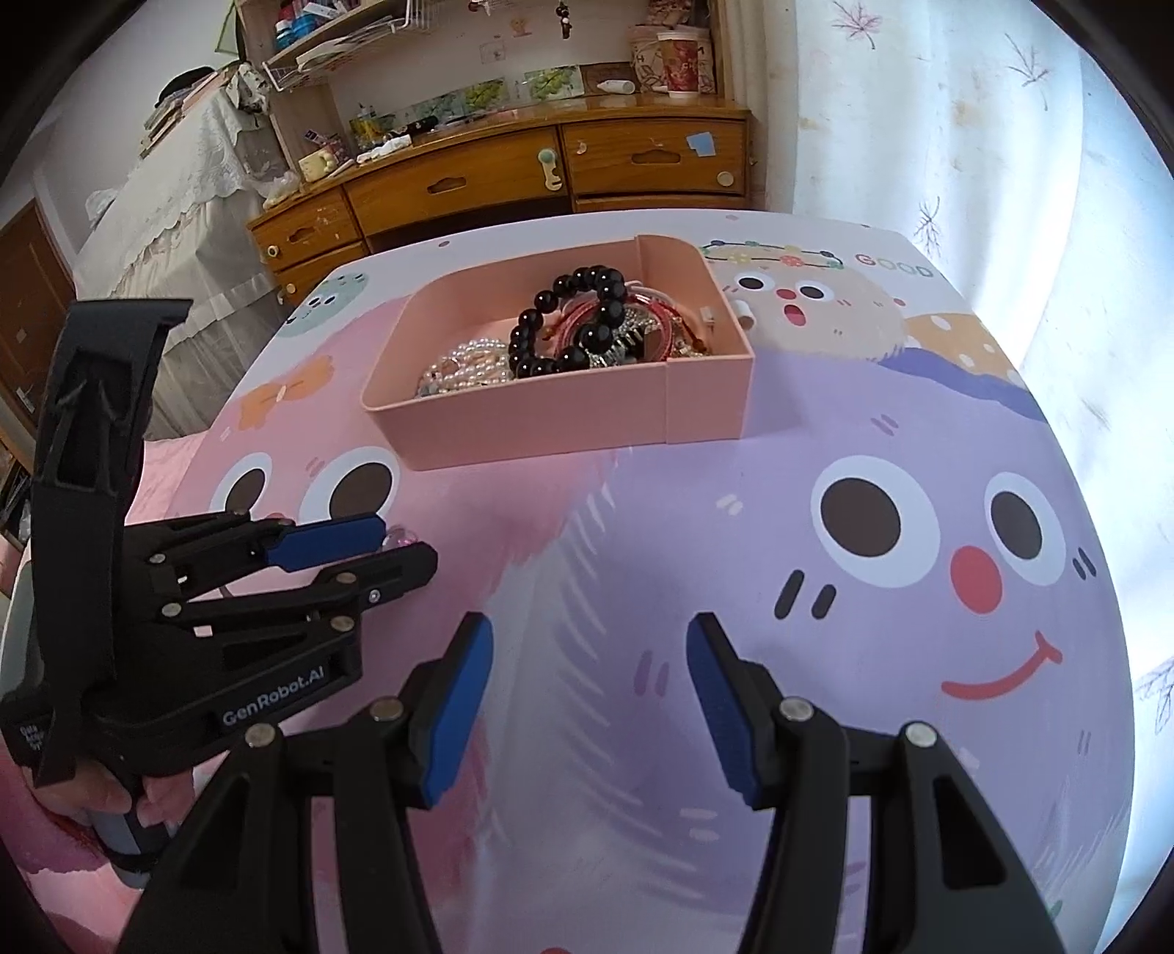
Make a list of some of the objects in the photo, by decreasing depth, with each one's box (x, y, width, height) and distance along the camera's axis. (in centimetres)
- wooden desk: [249, 95, 500, 210]; 63.5 cm
- black bead bracelet: [508, 265, 119, 114]; 19.4 cm
- pink plastic box: [361, 236, 393, 234]; 18.2 cm

